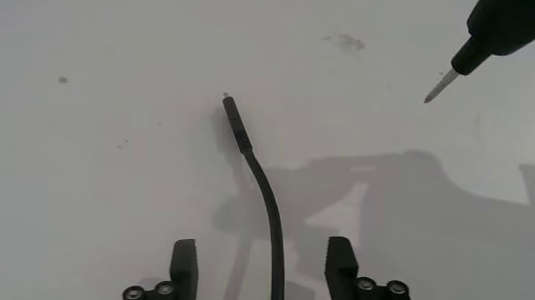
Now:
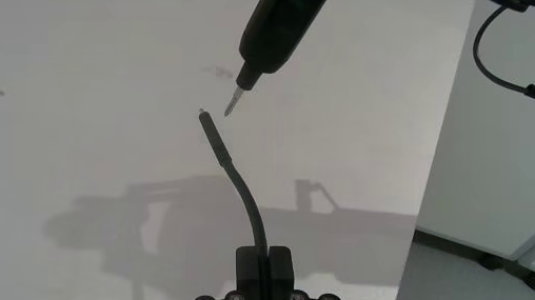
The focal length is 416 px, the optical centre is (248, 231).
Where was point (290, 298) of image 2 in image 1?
on the gripper
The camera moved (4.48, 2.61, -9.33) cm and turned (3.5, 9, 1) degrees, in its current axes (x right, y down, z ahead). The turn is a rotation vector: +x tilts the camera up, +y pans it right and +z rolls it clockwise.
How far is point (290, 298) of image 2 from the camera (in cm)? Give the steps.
Same point in image 1: it moves with the camera, so can't triangulate
Depth by eye ≈ 15.0 cm
